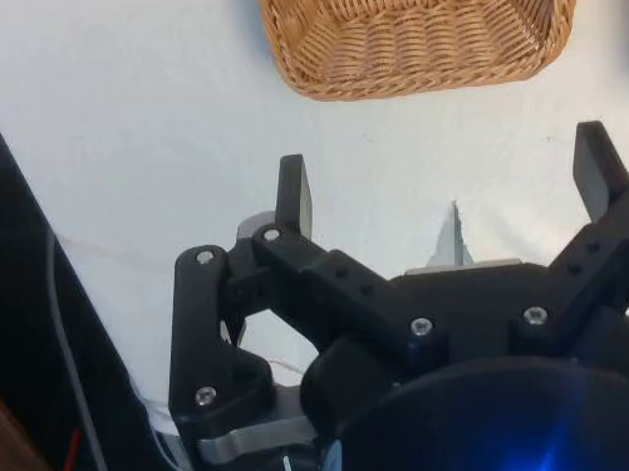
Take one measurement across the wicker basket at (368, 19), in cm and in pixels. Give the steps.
Physical span ≈ 19.7 cm
Opposite edges: (264, 21), (570, 21)
Span in pixels = 570 - 264 = 306 px
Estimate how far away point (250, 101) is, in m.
0.613
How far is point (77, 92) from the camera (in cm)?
60.8
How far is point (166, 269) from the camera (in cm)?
75.8
